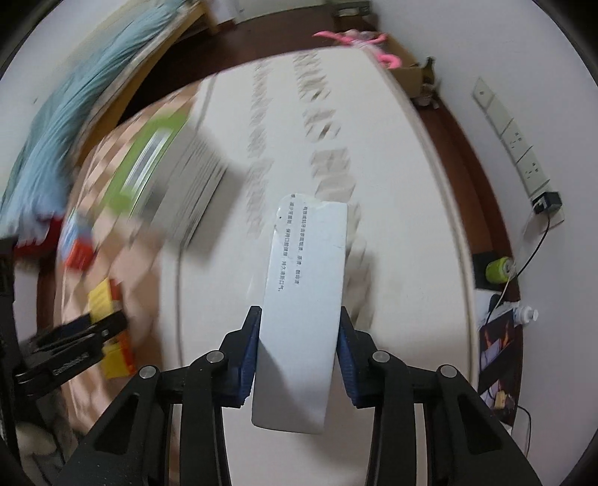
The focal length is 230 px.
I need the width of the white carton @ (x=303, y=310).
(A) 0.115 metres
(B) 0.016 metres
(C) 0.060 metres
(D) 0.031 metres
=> D
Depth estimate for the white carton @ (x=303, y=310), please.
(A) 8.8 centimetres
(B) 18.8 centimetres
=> A
